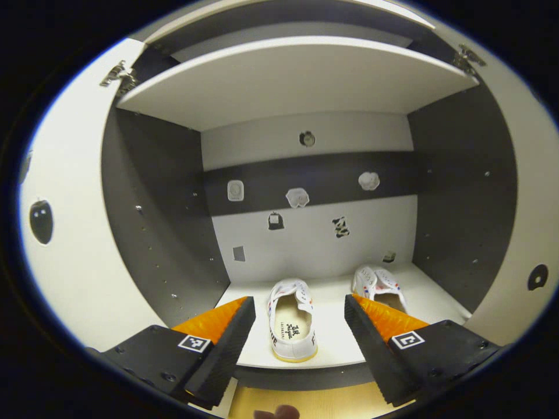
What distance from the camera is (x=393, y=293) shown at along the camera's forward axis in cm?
23.5

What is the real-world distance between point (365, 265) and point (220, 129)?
1.684ft

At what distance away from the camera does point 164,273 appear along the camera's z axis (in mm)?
227

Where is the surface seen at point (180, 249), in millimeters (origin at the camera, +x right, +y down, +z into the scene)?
(-174, 79, 287)

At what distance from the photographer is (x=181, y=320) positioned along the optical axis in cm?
22.3

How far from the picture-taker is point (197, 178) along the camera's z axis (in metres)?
0.38

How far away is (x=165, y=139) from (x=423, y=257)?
0.61 m

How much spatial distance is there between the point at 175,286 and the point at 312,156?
1.259 feet

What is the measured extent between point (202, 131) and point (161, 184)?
213 mm

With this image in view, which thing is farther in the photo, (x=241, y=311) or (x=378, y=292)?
(x=378, y=292)

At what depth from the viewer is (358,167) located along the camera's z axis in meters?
0.37

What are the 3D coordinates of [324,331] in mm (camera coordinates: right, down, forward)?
(71, 238, 248)

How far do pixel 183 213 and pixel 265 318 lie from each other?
275 millimetres

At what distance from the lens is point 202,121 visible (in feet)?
1.08

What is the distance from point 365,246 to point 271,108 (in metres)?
0.41

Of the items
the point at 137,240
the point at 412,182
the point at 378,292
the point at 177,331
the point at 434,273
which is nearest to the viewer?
the point at 177,331

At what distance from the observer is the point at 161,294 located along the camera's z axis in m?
0.20

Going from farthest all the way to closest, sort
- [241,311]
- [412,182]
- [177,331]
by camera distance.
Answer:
1. [412,182]
2. [241,311]
3. [177,331]

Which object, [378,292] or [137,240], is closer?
[137,240]

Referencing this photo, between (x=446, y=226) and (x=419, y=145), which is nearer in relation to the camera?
(x=446, y=226)

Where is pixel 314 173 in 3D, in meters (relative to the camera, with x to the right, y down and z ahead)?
(0.074, -0.088, 0.383)

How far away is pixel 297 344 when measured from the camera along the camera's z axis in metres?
0.18

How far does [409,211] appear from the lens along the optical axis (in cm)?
37.2
